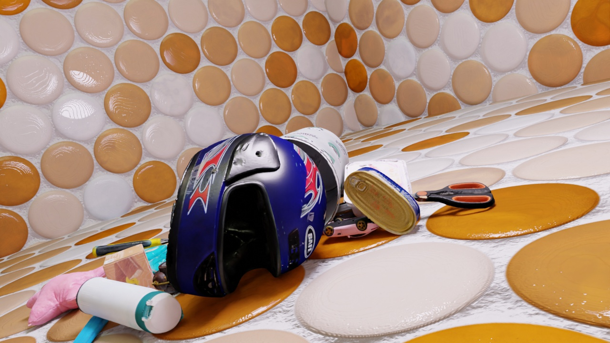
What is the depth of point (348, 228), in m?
0.832
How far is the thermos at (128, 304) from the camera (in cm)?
72.4
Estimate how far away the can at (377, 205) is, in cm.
79.9
